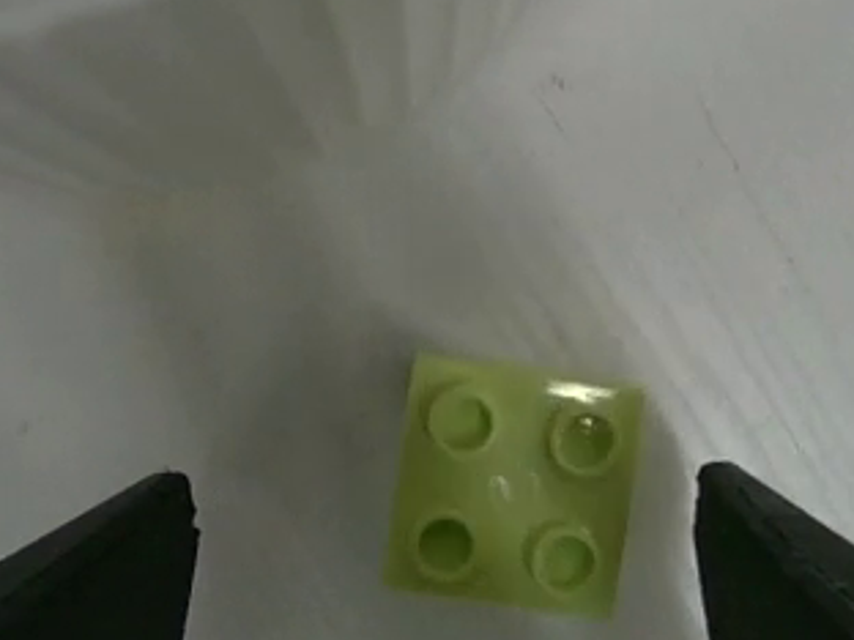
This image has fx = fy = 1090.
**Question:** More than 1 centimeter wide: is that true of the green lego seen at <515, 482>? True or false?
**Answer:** true

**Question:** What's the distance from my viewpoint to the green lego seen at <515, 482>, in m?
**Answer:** 0.144 meters

